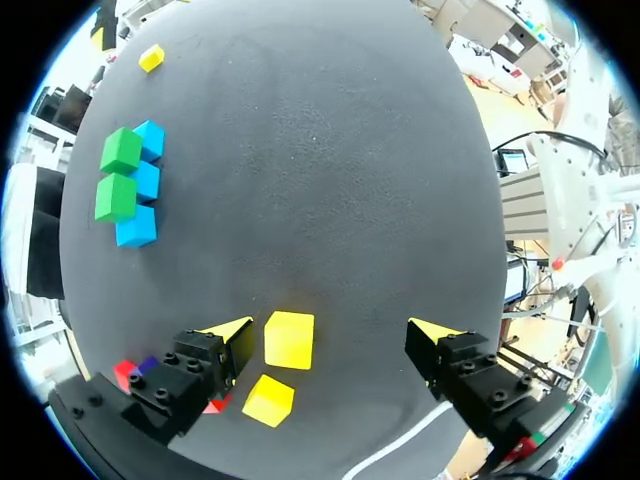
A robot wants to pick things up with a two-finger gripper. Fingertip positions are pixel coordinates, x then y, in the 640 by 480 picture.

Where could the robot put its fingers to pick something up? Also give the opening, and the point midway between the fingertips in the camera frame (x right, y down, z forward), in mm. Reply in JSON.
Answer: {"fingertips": [[257, 331], [328, 336]], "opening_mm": 52, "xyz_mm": [-27, 65, 140]}

